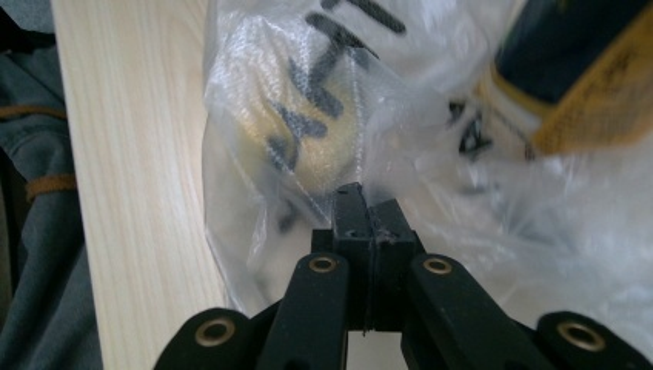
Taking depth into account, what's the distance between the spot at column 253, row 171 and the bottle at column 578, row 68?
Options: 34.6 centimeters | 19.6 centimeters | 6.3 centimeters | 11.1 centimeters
11.1 centimeters
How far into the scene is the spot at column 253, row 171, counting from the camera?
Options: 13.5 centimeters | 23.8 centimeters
13.5 centimeters
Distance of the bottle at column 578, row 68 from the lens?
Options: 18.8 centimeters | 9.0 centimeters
9.0 centimeters
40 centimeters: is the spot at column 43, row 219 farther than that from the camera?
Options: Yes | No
No
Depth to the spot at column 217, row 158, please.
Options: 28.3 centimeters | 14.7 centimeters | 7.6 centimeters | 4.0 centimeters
14.7 centimeters
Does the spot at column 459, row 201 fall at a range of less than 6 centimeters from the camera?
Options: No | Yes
No
